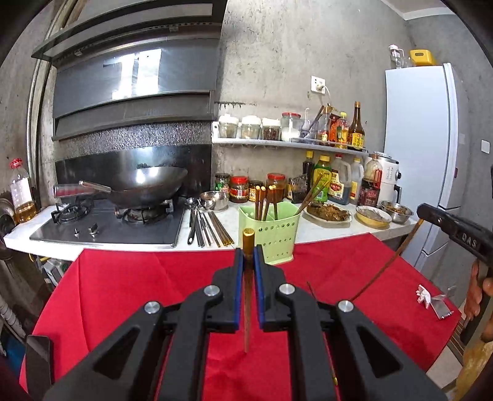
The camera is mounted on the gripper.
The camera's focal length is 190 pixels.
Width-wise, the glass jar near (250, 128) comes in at 7.9 centimetres.
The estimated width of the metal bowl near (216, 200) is 11.8 centimetres.
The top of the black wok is 16.0 centimetres above the work surface.
